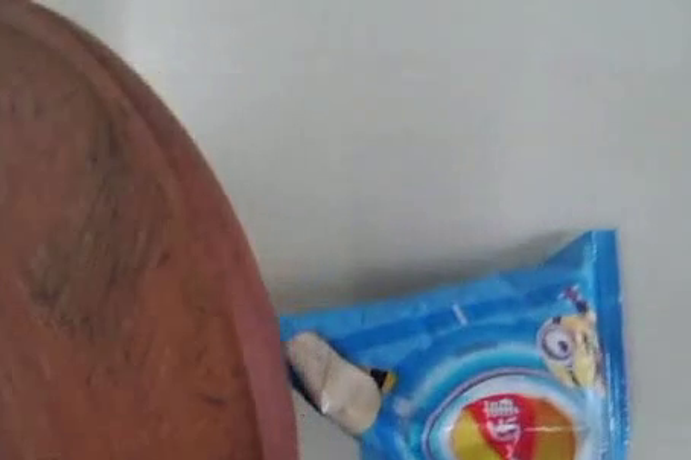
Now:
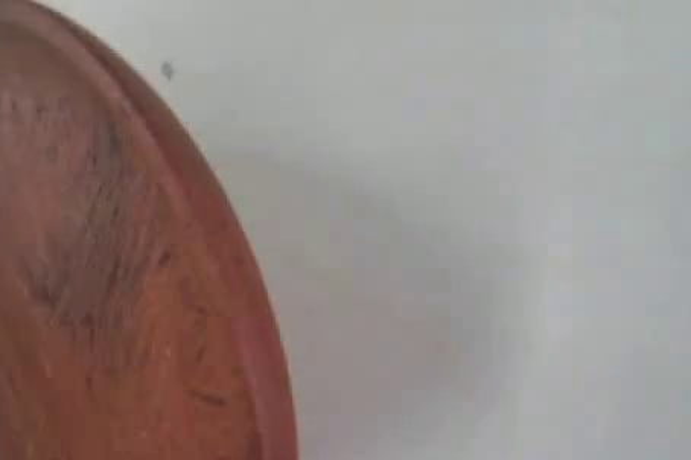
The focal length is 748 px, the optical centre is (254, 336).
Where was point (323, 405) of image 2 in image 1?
hidden
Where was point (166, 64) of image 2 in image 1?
out of view
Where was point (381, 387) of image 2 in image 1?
hidden
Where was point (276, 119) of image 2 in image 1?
out of view
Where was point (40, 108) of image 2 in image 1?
moved
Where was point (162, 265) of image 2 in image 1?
moved
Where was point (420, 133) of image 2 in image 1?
out of view
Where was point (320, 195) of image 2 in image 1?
out of view
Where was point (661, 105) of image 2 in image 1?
out of view
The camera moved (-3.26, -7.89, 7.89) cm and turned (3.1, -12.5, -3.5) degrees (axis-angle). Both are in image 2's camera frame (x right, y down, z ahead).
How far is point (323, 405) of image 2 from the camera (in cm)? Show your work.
In image 1: hidden, so can't triangulate
Depth ≈ 21.6 cm
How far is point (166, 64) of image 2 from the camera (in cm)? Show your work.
In image 1: out of view, so can't triangulate
Depth ≈ 22.7 cm
